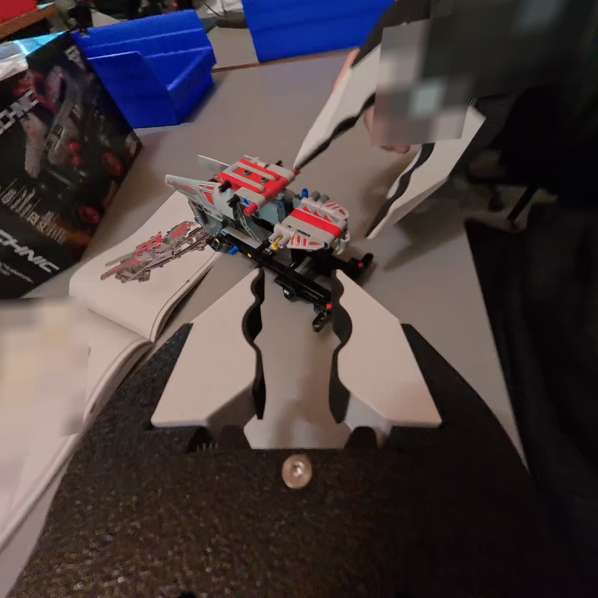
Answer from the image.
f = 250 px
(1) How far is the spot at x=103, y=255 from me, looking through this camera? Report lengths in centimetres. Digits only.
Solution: 28.5
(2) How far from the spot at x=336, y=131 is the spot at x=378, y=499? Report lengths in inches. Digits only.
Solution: 7.4
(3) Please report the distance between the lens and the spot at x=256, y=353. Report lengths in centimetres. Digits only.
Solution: 8.2
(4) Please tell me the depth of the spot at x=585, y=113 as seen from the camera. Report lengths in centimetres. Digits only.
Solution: 21.2
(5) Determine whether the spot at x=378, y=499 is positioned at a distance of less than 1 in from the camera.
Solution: No.
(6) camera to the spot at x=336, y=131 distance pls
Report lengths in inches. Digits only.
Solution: 6.5
